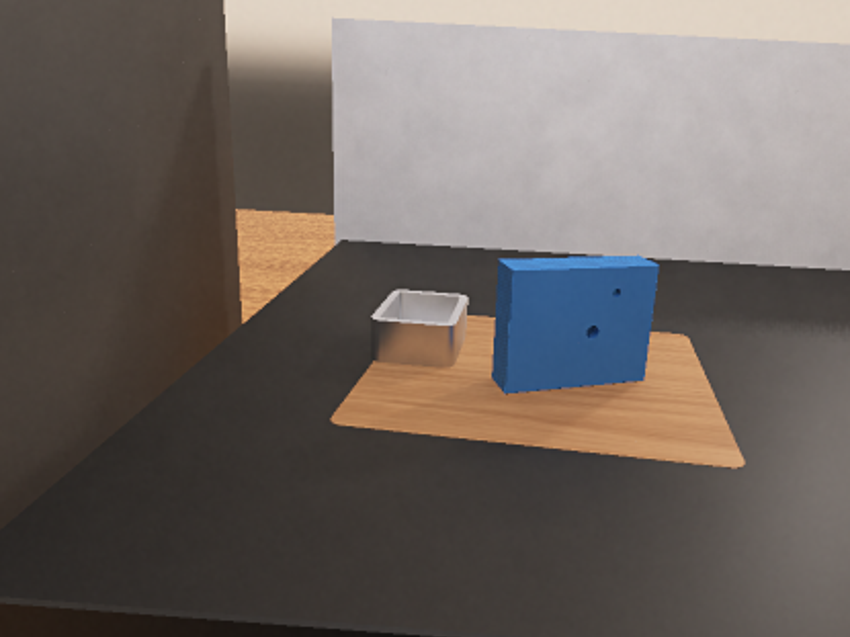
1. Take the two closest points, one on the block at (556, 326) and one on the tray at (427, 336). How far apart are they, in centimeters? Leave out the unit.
4.2
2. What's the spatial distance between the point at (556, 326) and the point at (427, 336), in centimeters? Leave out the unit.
12.1
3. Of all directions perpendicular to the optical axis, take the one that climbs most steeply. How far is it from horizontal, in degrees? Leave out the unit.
71
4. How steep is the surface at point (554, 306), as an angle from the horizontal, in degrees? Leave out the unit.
90
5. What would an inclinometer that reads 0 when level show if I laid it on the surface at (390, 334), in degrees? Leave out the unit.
90
